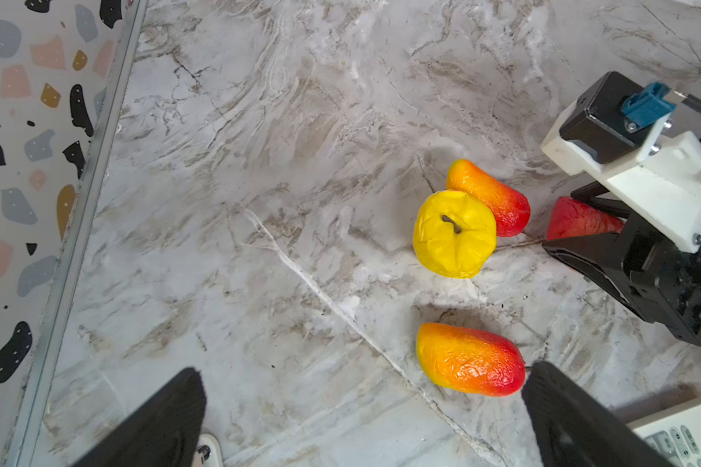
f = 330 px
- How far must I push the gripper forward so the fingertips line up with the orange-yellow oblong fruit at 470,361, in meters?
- 0.104 meters
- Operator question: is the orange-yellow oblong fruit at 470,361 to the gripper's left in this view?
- no
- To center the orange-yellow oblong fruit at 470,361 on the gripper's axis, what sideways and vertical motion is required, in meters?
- right 0.079 meters / down 0.121 meters
